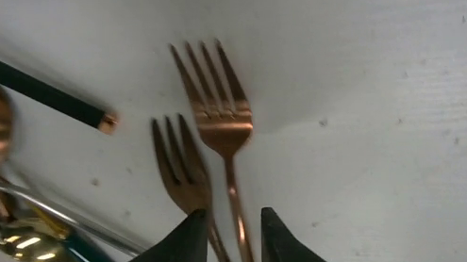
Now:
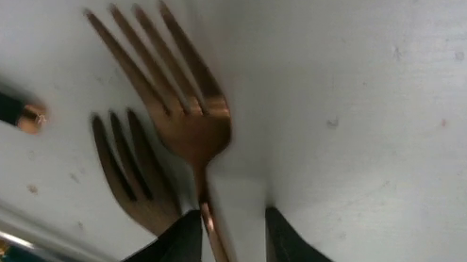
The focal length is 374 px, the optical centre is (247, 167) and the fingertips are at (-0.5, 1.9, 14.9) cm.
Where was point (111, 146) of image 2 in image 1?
[165, 143]
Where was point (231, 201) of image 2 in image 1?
[250, 186]
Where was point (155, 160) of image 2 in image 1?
[196, 152]
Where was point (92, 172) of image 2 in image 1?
[146, 165]
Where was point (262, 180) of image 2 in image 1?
[274, 168]
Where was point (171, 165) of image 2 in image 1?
[207, 156]
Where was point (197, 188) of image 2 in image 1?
[226, 174]
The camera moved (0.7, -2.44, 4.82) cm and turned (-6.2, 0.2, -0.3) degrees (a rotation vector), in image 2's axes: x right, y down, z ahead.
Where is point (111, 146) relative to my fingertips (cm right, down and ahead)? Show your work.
Same point in image 1: (165, 143)
Lens distortion: small
Corrected for the turn = (165, 143) rotated by (6.2, -0.2, 0.3) degrees = (163, 101)
Shift in x = 163 − 111 = 52 px
Pixels from centre = 163 − 247 = -84 px
Depth = (focal length × move right − pixels from centre × move ahead) ÷ shift = (374 × 0.7 − (-84) × 4.82) ÷ 52 = (261.8 − (-404.88)) ÷ 52 = 666.68 ÷ 52 = 12.8 cm
Right of the camera = (x − centre x) × depth ÷ focal length = (111 − 247) × 12.8 ÷ 374 = -4.7 cm
Down from the camera = (y − centre y) × depth ÷ focal length = (146 − 167) × 12.8 ÷ 374 = -0.7 cm
Offset = (right, down, depth) − fingertips = (-4.7, -0.7, 12.8) − (-0.5, 1.9, 14.9) = (-4.2, -2.6, -2.1) cm
If I closed now, would that point be between the fingertips? no
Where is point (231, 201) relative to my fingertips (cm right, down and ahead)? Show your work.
Same point in image 1: (250, 186)
Lens distortion: small
Corrected for the turn = (250, 186) rotated by (6.2, -0.2, 0.3) degrees = (249, 146)
Shift in y = 146 − 201 = -55 px
Pixels from centre = 146 − 167 = -21 px
Depth = (focal length × move down − pixels from centre × move ahead) ÷ shift = (374 × (-2.44) − (-21) × 4.82) ÷ (-55) = (-912.56 − (-101.22)) ÷ (-55) = -811.34 ÷ (-55) = 14.8 cm
Right of the camera = (x − centre x) × depth ÷ focal length = (231 − 247) × 14.8 ÷ 374 = -0.6 cm
Down from the camera = (y − centre y) × depth ÷ focal length = (201 − 167) × 14.8 ÷ 374 = 1.3 cm
Offset = (right, down, depth) − fingertips = (-0.6, 1.3, 14.8) − (-0.5, 1.9, 14.9) = (-0.1, -0.6, -0.1) cm
If I closed now, would that point be between the fingertips? yes
